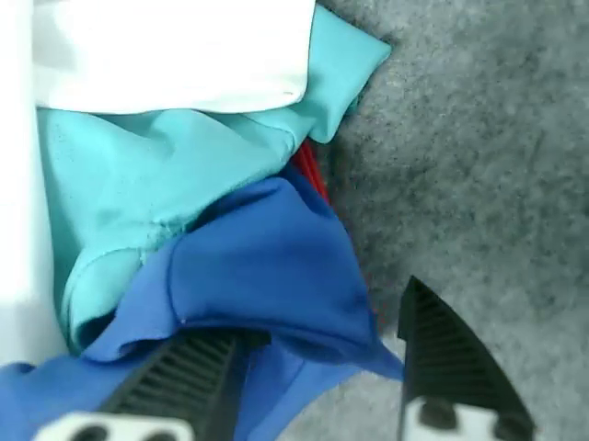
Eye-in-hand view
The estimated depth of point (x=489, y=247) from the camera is 155 mm.
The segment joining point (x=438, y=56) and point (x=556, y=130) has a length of 49 mm.
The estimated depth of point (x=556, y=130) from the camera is 147 mm.
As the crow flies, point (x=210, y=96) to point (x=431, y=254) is 99 mm.
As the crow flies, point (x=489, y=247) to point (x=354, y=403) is 82 mm.
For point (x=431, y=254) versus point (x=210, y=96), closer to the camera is point (x=210, y=96).
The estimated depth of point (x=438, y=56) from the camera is 153 mm.
